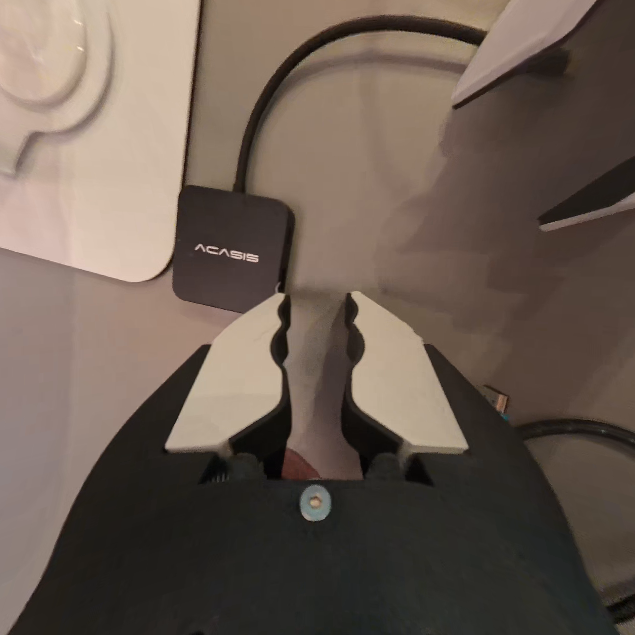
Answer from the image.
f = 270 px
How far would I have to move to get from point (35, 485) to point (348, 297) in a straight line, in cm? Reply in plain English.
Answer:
Point (35, 485) and point (348, 297) are 29.2 centimetres apart.
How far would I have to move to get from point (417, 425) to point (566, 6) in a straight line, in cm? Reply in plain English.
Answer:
Point (417, 425) and point (566, 6) are 10.3 centimetres apart.
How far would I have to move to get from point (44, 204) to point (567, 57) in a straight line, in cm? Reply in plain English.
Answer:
Point (44, 204) and point (567, 57) are 27.7 centimetres apart.
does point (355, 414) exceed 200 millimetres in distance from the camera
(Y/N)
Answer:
N
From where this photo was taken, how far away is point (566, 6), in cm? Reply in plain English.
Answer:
The camera sees point (566, 6) at a depth of 6.1 centimetres.
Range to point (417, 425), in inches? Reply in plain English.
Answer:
The camera is separated from point (417, 425) by 2.6 inches.
